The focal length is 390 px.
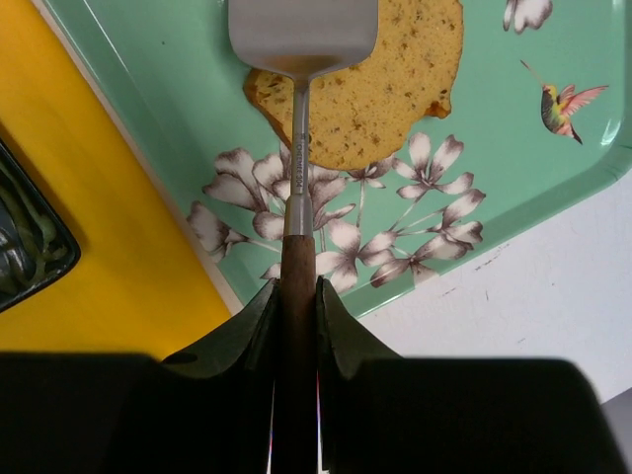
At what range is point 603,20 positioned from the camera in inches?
9.34

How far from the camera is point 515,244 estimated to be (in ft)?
0.992

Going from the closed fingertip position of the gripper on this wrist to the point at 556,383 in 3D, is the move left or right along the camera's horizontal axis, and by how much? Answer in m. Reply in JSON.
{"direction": "right", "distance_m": 0.027}

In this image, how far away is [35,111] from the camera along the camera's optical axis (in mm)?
178

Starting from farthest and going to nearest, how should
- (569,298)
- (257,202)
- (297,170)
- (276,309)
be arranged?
(569,298) → (257,202) → (297,170) → (276,309)

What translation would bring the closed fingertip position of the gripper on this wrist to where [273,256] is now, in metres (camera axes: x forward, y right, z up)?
(0.098, -0.021, 0.008)

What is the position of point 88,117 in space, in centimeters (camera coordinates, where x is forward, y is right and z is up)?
(18.7, -11.1, 6.1)

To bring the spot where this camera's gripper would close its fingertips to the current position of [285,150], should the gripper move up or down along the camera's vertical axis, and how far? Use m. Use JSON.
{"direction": "up", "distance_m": 0.069}

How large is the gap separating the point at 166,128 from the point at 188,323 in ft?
0.396

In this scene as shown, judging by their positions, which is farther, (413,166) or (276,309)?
(413,166)

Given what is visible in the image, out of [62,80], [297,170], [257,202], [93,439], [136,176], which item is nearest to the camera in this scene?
[93,439]

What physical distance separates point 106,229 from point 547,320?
36.6 centimetres

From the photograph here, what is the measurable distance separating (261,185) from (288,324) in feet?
0.417

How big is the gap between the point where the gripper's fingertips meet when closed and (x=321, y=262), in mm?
110

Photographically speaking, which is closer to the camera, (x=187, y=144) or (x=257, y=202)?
(x=187, y=144)

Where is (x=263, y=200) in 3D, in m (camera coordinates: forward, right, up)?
(0.231, -0.032, 0.025)

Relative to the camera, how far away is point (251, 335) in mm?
89

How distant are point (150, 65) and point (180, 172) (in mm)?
54

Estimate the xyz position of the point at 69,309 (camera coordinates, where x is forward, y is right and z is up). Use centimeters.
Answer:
(22.4, -14.4, -3.9)

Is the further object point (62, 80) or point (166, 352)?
point (166, 352)

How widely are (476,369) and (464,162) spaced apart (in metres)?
0.246

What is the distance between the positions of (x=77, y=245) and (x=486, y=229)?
0.256 metres

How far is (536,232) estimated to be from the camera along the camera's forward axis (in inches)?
11.90

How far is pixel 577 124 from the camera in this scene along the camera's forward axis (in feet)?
0.870

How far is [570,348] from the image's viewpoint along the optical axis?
1.248 feet

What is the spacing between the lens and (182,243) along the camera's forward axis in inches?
8.86

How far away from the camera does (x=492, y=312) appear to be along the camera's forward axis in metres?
0.328
